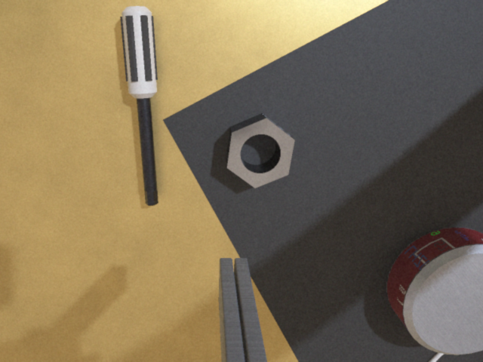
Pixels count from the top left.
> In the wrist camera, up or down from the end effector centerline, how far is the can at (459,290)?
3 inches down
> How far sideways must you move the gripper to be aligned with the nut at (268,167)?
1 inch to the right
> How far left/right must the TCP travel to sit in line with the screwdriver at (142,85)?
2 inches to the left
